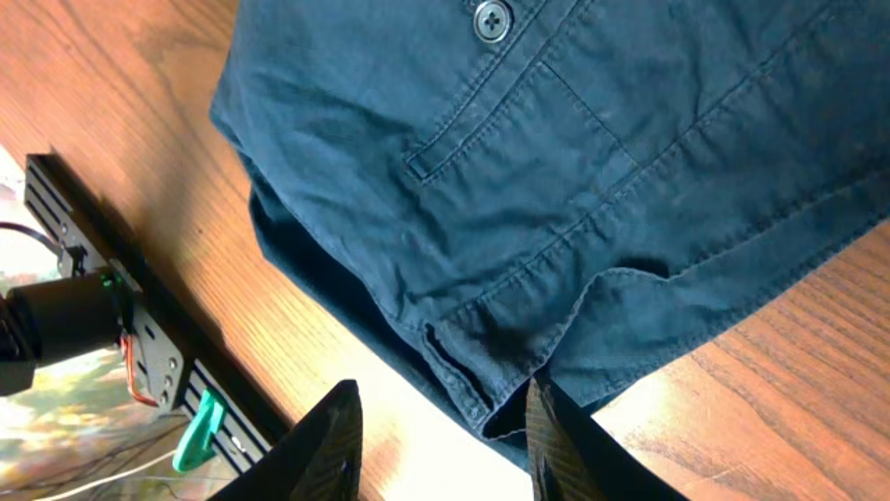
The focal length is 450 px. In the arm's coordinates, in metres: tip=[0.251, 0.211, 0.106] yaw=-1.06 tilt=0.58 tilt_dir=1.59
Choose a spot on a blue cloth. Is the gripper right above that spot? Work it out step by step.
Blue cloth: pixel (545, 199)
Spot straight below the gripper: (563, 305)
Error right in the picture ≈ -0.010 m
Error up in the picture ≈ 0.040 m
Picture right, in the arm's axes = (cos(yaw), sin(yaw)) = (cos(-1.06), sin(-1.06)) = (0.489, -0.872)
Picture up, in the arm's axes = (-sin(yaw), cos(yaw)) = (0.872, 0.489)
Move = error right * picture right + error up * picture up = -0.010 * (0.489, -0.872) + 0.040 * (0.872, 0.489) = (0.030, 0.028) m
Goal = tip + move = (0.251, 0.211) + (0.030, 0.028) = (0.281, 0.239) m
Length of the move = sqrt(0.030^2 + 0.028^2) = 0.041 m
Lined up (within 0.02 m)? 0.041 >= 0.02, so no
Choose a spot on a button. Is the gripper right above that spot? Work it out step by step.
Button: pixel (490, 34)
Spot straight below the gripper: (563, 305)
Error right in the picture ≈ -0.031 m
Error up in the picture ≈ 0.101 m
Picture right, in the arm's axes = (cos(yaw), sin(yaw)) = (cos(-1.06), sin(-1.06)) = (0.489, -0.872)
Picture up, in the arm's axes = (-sin(yaw), cos(yaw)) = (0.872, 0.489)
Move = error right * picture right + error up * picture up = -0.031 * (0.489, -0.872) + 0.101 * (0.872, 0.489) = (0.073, 0.076) m
Goal = tip + move = (0.251, 0.211) + (0.073, 0.076) = (0.324, 0.287) m
Length of the move = sqrt(0.073^2 + 0.076^2) = 0.105 m
Lined up (within 0.02 m)? 0.105 >= 0.02, so no
